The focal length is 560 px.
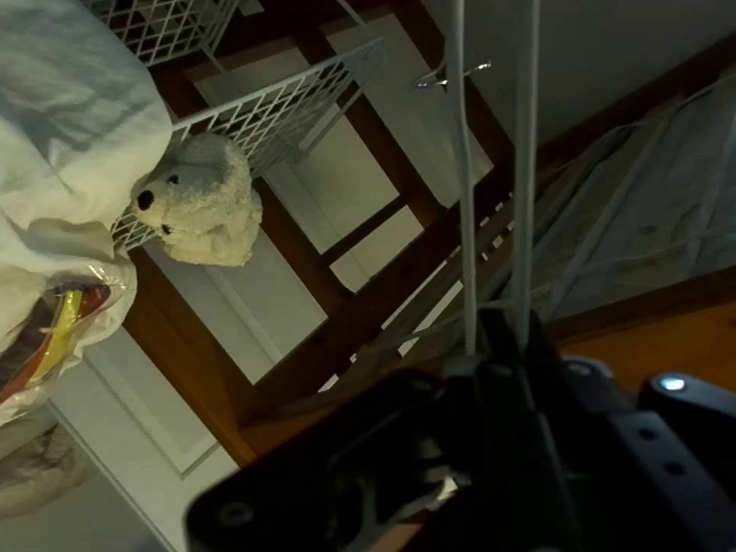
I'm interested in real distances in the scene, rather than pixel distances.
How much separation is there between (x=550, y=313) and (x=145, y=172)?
42.1 centimetres

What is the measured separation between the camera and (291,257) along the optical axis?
1.138 metres

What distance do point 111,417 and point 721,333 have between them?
1.628m

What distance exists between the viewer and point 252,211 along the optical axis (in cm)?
53.9

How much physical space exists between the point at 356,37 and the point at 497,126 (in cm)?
49.9

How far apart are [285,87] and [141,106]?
0.523 ft

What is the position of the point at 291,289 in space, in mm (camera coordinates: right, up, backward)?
(-186, -33, -1397)

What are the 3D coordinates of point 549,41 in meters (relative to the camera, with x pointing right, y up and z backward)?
(0.489, 0.632, -1.494)

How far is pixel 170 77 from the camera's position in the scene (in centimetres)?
94.5

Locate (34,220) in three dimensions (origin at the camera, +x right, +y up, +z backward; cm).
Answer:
(-21.4, 3.6, -37.6)

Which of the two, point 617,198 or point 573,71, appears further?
point 573,71

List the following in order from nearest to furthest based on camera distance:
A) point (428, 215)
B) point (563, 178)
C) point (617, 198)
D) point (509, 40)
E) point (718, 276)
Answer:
point (718, 276) → point (617, 198) → point (563, 178) → point (428, 215) → point (509, 40)

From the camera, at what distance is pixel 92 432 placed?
1599 mm

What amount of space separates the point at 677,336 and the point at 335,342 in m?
0.724

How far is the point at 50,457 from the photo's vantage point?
1.654m

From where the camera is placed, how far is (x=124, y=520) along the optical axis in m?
1.699

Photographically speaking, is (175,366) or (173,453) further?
(173,453)

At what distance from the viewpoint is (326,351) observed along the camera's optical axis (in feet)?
3.276

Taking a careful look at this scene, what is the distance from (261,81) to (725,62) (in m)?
1.033

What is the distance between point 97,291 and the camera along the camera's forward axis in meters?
0.443

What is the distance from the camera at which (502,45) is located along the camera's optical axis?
62.49 inches

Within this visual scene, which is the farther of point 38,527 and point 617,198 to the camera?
point 38,527

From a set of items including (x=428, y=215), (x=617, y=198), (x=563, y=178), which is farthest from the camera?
(x=428, y=215)
